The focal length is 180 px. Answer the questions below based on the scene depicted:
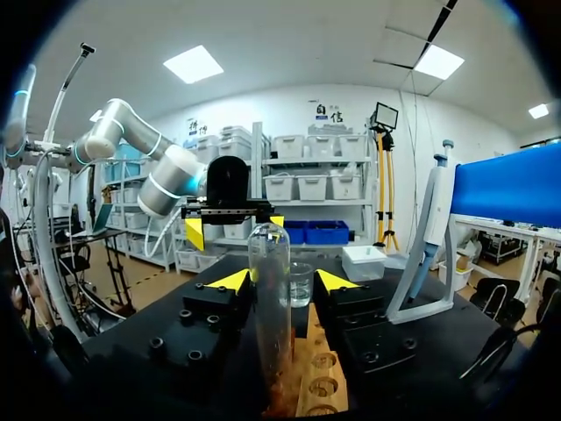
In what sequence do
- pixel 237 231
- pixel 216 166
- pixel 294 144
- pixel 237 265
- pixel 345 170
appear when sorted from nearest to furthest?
pixel 216 166, pixel 237 265, pixel 345 170, pixel 294 144, pixel 237 231

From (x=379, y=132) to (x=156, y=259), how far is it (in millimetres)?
3226

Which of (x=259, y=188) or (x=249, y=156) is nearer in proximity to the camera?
(x=259, y=188)

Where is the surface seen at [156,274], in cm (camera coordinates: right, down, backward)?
(-171.8, 93.4, -192.3)

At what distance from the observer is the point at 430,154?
1991mm

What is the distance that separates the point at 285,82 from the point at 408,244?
2.844 meters

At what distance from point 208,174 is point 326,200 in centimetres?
154.4

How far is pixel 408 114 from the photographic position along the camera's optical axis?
2.013 meters

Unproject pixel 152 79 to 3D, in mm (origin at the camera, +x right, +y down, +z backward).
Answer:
(-1813, -1729, -1611)

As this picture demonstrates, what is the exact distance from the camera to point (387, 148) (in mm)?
1690

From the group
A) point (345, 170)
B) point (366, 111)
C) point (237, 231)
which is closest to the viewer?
point (345, 170)

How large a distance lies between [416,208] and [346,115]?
157.8 centimetres

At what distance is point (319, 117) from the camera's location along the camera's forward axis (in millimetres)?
2244

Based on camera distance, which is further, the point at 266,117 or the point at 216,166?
the point at 266,117

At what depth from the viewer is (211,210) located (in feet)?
0.868

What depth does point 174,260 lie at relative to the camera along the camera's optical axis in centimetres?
207.7

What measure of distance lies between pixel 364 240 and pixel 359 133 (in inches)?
54.52

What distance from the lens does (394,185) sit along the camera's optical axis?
2091mm

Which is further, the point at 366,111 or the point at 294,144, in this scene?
the point at 366,111

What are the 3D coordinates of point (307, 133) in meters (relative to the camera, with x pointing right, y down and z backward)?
(0.299, -0.923, -2.276)

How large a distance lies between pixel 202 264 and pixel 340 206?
6.007 ft

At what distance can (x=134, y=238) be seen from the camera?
234.6 centimetres

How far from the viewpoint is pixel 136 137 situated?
0.451 metres
